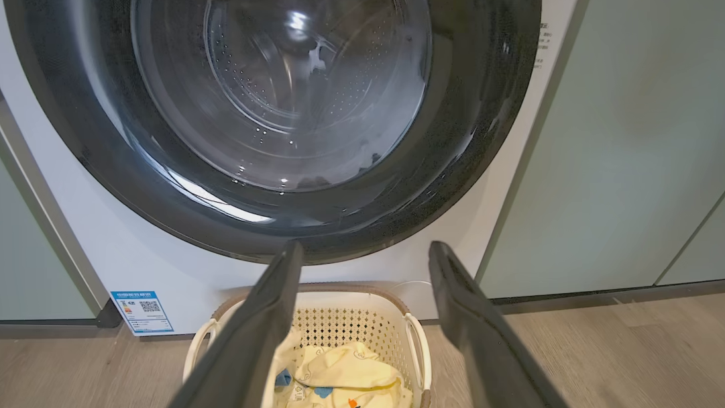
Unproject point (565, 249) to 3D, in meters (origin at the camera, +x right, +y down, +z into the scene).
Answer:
(0.346, 0.079, 0.554)

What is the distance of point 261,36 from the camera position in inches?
13.15

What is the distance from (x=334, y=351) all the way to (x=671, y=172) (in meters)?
0.594

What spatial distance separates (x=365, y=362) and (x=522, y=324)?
374 millimetres

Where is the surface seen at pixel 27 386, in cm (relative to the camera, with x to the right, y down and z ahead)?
(-56.6, 30.8, 52.4)

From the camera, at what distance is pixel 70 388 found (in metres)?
0.526

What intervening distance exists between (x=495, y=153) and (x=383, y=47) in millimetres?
165

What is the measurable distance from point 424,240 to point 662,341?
60.1cm

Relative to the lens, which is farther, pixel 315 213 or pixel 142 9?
pixel 315 213

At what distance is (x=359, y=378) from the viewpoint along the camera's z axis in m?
0.480

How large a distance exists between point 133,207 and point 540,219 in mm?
553

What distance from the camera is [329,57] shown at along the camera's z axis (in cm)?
34.7

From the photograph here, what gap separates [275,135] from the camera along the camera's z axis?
15.36 inches

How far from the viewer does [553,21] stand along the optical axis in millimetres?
329

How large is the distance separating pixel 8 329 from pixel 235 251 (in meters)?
0.584

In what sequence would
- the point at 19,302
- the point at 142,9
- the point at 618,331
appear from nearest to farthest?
1. the point at 142,9
2. the point at 19,302
3. the point at 618,331

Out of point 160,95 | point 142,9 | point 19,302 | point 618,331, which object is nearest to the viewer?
point 142,9

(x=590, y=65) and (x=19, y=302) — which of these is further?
(x=19, y=302)

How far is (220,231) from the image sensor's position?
1.319 ft

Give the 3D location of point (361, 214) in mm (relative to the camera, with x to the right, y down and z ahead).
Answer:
(-2, 14, 410)

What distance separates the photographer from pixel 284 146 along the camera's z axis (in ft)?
1.300

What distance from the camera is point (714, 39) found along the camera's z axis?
36.2cm

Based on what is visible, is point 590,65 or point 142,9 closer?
point 142,9
